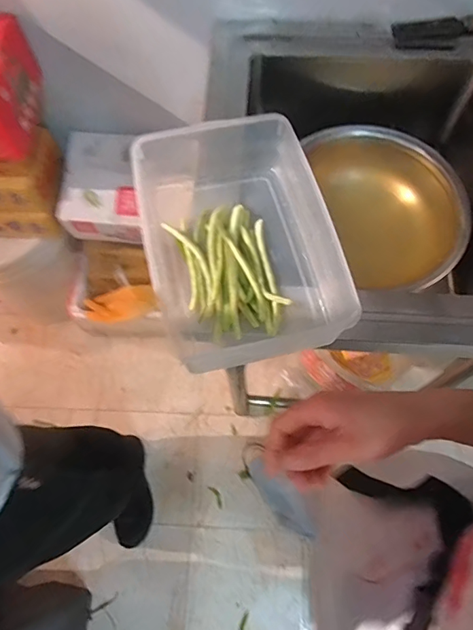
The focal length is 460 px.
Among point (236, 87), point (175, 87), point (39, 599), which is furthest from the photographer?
point (39, 599)

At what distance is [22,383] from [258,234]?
1.066m

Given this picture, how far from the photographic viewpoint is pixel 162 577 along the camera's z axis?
120.6cm

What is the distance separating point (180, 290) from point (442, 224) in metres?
0.500

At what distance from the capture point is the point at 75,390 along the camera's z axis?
139.8 centimetres

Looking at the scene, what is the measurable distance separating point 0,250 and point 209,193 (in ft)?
2.464

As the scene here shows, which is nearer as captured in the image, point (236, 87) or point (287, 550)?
point (236, 87)

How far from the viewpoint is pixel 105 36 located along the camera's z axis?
2.873 feet

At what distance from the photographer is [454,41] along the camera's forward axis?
2.528ft

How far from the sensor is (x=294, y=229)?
663mm

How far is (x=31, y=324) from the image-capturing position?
147.7 cm

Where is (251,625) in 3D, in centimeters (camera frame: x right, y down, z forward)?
(3.7, 78.7, 116.5)

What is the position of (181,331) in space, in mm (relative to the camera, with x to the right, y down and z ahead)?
(-73, 22, 604)

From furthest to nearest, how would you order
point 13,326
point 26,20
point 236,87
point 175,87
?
point 13,326, point 175,87, point 26,20, point 236,87

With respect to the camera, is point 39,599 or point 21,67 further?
point 39,599

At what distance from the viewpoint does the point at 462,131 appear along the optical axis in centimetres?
84.8

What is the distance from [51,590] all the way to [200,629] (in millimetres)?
390

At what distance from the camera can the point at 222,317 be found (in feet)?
1.978

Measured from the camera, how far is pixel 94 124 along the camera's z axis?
1.032 metres

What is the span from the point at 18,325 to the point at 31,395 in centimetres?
24.2

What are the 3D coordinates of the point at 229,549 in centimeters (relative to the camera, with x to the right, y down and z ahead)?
(-1.9, 62.5, 122.4)

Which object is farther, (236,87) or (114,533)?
(114,533)

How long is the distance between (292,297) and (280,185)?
0.179 m
